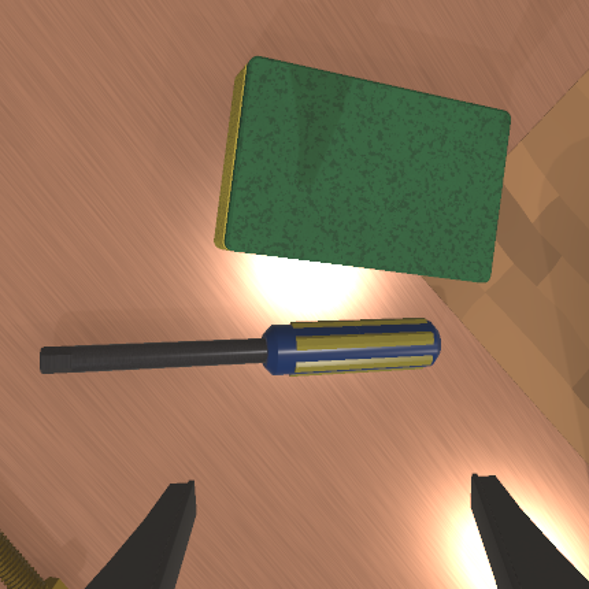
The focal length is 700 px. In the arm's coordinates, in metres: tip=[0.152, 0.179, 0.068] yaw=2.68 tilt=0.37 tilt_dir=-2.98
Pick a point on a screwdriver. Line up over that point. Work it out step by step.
Screwdriver: pixel (273, 349)
Going straight down, the gripper lands at: (235, 380)
Gap right in the picture ≈ 0.011 m
Gap up in the picture ≈ 0.014 m
Picture right, in the arm's axes = (cos(yaw), sin(yaw)) = (cos(2.68), sin(2.68)) = (-0.895, 0.445)
Picture up, in the arm's axes = (-sin(yaw), cos(yaw)) = (-0.445, -0.895)
Move = gap right × picture right + gap up × picture up = 0.011 × (-0.895, 0.445) + 0.014 × (-0.445, -0.895) = (-0.016, -0.008) m
Target = tip + move = (0.152, 0.179) + (-0.016, -0.008) = (0.136, 0.171) m
Distance to move = √((-0.016)² + (-0.008)²) = 0.018 m
Lined up to begin with (within 0.02 m)? 0.018 < 0.02, so yes
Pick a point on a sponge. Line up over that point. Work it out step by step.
Sponge: pixel (360, 173)
Going straight down, the gripper lands at: (235, 380)
Gap right in the picture ≈ 0.041 m
Gap up in the picture ≈ 0.077 m
Picture right, in the arm's axes = (cos(yaw), sin(yaw)) = (cos(2.68), sin(2.68)) = (-0.895, 0.445)
Picture up, in the arm's axes = (-sin(yaw), cos(yaw)) = (-0.445, -0.895)
Move = gap right × picture right + gap up × picture up = 0.041 × (-0.895, 0.445) + 0.077 × (-0.445, -0.895) = (-0.071, -0.051) m
Target = tip + move = (0.152, 0.179) + (-0.071, -0.051) = (0.081, 0.128) m
Distance to move = √((-0.071)² + (-0.051)²) = 0.087 m
Lined up to begin with (within 0.02 m)? 0.087 ≥ 0.02, so no
